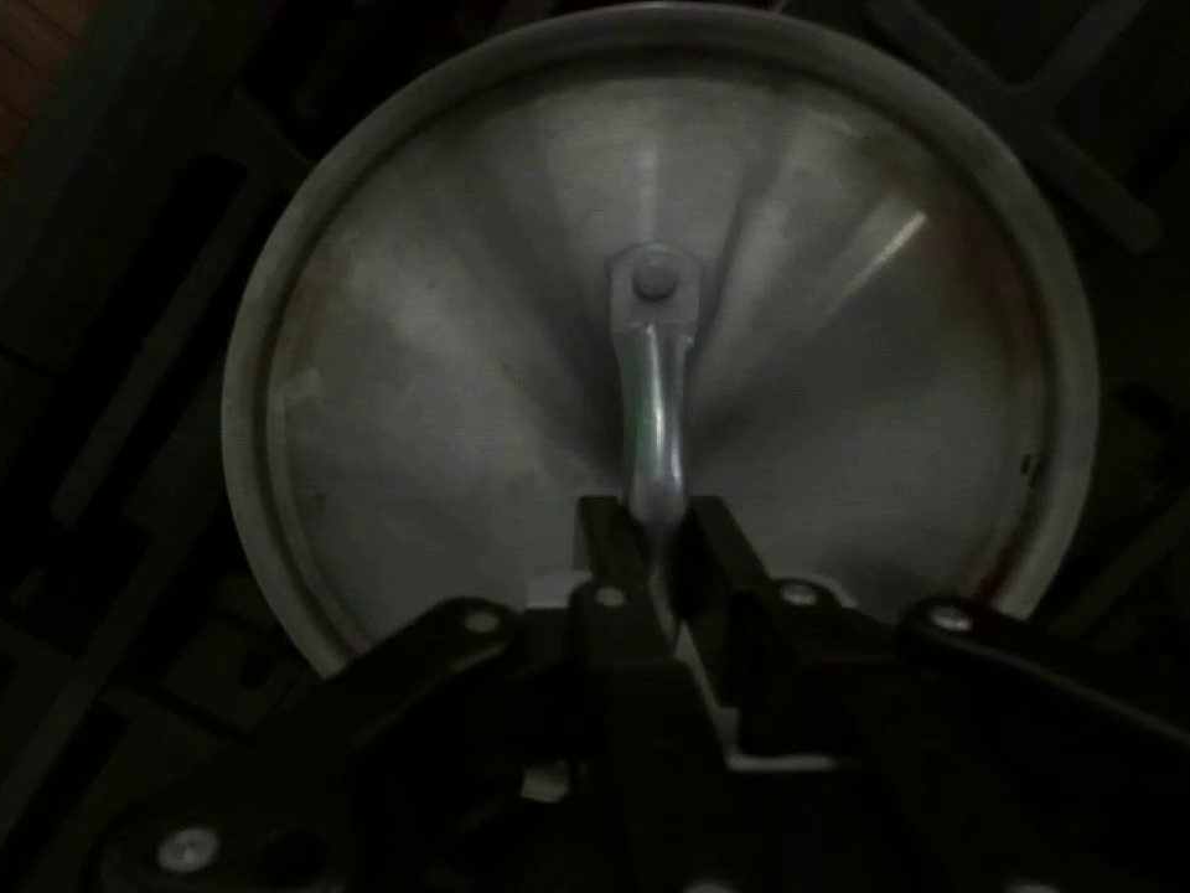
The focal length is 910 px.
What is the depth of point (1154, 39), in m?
0.196
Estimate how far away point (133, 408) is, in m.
0.232
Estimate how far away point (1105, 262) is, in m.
0.210
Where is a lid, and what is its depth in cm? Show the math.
Location: (702, 128)
Edges: (229, 359), (1080, 289)
Apparent size = √((1080 - 229)² + (359 - 289)²) = 854 px
Real size ≈ 17.1 cm
Depth = focal length × real size / apparent size = 910 × 17.1 / 854 = 18.2 cm
